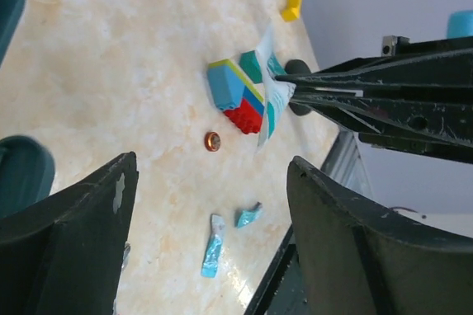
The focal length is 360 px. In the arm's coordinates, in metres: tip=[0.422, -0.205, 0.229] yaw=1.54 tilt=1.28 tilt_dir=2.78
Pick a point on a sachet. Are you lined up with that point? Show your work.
Sachet: pixel (268, 106)
Spot straight below the gripper: (19, 188)
Offset right in the image ≈ 0.053 m
Offset up in the image ≈ 0.038 m
Image right, in the arm's axes = (cos(yaw), sin(yaw)) = (cos(1.54), sin(1.54)) = (0.031, 1.000)
Image up, in the arm's axes = (-sin(yaw), cos(yaw)) = (-1.000, 0.031)
Move = offset right * image right + offset up * image up = 0.053 * (0.031, 1.000) + 0.038 * (-1.000, 0.031) = (-0.036, 0.054) m
New position = tip + move = (0.422, -0.205) + (-0.036, 0.054) = (0.386, -0.151) m
Distance to move = sqrt((-0.036)^2 + 0.054^2) = 0.065 m
Lined up (within 0.02 m)? 0.065 >= 0.02, so no
